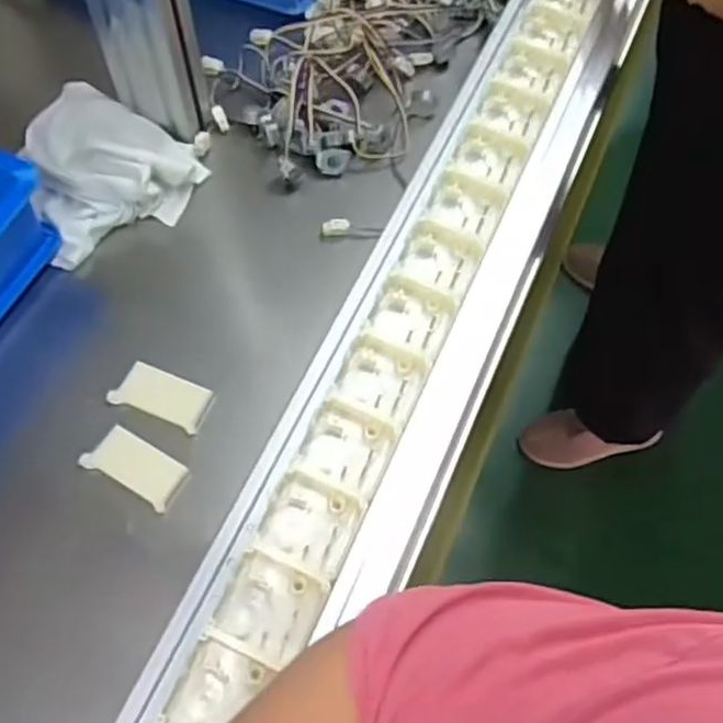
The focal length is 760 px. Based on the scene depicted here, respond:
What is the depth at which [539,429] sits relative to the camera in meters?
1.42

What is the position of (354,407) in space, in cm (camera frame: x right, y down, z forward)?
(-0.4, 2.8, 47.0)

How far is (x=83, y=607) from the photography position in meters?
0.56

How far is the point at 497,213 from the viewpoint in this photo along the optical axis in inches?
21.75

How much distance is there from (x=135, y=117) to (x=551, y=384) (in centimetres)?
100.7

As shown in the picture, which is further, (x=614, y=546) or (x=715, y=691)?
(x=614, y=546)

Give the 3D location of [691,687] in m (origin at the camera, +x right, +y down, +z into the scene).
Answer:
(0.082, 0.081, 0.195)

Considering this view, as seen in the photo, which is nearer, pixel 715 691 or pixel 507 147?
pixel 715 691

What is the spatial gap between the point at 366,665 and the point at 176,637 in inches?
6.07

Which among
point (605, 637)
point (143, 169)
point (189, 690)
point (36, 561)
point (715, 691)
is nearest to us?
point (715, 691)

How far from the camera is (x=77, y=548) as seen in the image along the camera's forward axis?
56.8 centimetres

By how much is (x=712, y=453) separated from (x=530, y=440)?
0.34 metres

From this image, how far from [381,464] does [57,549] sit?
0.897ft

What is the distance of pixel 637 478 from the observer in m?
1.43

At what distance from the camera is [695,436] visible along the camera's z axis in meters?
1.44

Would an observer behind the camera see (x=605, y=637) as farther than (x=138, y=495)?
No

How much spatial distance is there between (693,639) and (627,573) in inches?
49.97

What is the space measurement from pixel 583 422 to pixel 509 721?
121.9 centimetres

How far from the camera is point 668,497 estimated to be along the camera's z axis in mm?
1418

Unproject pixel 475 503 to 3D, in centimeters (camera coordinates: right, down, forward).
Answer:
(22.4, 27.9, 151.9)

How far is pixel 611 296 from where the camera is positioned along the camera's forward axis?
1.13m

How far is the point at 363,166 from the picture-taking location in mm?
761

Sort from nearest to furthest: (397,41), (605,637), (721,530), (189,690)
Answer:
(605,637) → (189,690) → (397,41) → (721,530)
